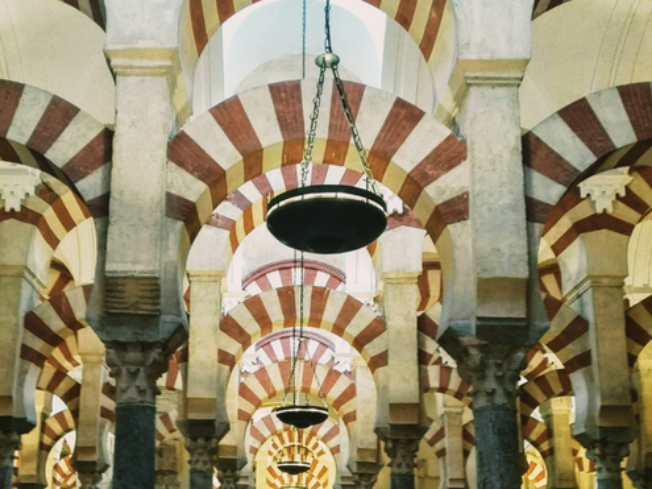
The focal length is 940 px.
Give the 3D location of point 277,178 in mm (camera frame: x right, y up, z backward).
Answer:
(-632, 850, -12179)

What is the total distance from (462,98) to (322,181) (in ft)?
16.5

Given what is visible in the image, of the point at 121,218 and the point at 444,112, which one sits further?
the point at 444,112

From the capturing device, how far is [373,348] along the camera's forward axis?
11718 millimetres

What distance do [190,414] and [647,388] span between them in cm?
560

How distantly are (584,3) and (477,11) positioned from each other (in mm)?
2122

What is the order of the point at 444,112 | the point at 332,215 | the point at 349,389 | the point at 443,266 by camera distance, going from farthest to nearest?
the point at 349,389
the point at 444,112
the point at 443,266
the point at 332,215

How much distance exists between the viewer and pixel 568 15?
8.83 m

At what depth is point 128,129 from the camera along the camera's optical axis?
6.71m

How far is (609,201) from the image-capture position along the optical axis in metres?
9.80

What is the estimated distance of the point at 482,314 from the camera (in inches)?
254

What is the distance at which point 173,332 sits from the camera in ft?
21.7

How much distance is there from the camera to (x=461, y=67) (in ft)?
22.6

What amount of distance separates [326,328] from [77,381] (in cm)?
467

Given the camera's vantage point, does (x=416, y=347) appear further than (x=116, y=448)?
Yes

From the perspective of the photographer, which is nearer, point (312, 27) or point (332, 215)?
point (332, 215)

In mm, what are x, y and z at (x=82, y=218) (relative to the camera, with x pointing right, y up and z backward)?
(-2761, 298, -10599)

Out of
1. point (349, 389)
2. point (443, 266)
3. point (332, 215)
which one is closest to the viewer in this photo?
point (332, 215)

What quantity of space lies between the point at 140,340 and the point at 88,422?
6.37m

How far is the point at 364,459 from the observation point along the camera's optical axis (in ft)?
46.6

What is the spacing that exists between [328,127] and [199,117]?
0.96m

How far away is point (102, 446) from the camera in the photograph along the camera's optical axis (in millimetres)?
12833

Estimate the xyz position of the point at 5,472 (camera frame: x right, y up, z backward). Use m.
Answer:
(-3.29, -2.34, -9.50)
